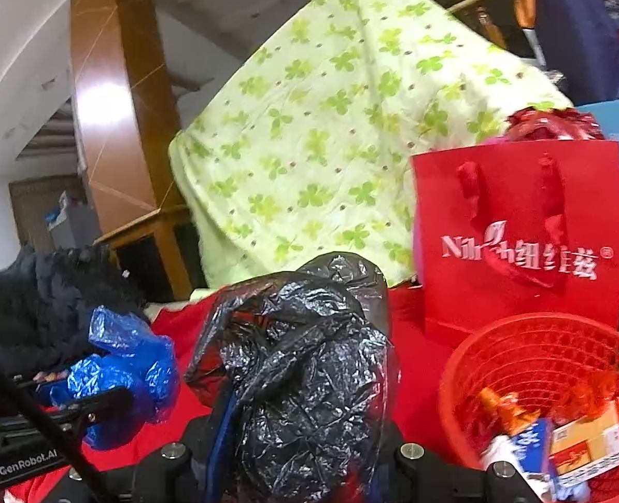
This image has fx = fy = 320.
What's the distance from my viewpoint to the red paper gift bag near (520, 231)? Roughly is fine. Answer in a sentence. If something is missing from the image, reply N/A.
Measured from the camera, the red paper gift bag near (520, 231) is 36 cm away.
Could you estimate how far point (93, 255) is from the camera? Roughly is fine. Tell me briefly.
The photo places point (93, 255) at a depth of 112 cm.
